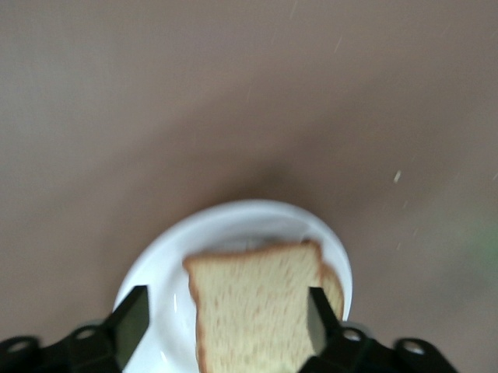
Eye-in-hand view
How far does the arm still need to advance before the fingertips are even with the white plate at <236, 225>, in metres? 0.09
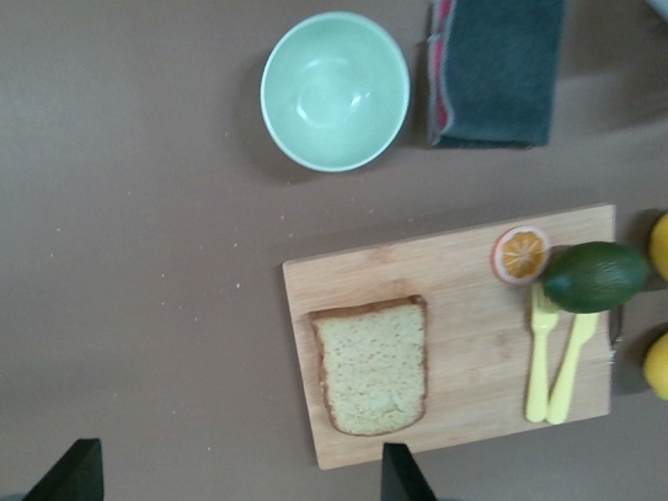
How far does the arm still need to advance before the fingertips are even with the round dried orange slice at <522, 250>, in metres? 0.30
